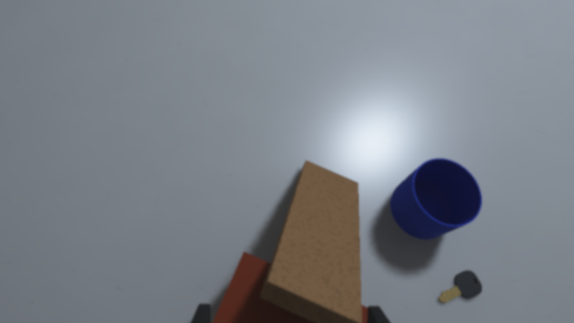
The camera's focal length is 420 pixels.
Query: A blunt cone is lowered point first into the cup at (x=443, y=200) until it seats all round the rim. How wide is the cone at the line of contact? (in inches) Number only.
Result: 2.2
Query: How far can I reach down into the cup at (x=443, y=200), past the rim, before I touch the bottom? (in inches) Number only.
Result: 1.8
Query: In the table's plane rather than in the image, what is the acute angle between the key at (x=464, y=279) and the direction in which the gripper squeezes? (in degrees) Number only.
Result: 24
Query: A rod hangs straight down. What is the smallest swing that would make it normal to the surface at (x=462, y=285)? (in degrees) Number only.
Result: 2
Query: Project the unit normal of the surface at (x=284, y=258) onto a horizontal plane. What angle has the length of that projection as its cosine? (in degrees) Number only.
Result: 47
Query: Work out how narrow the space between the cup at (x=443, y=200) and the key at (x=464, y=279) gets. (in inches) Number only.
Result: 1.3
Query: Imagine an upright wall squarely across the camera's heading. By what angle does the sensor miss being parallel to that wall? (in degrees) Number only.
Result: 64
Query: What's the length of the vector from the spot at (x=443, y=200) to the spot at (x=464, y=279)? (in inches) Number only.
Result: 2.7
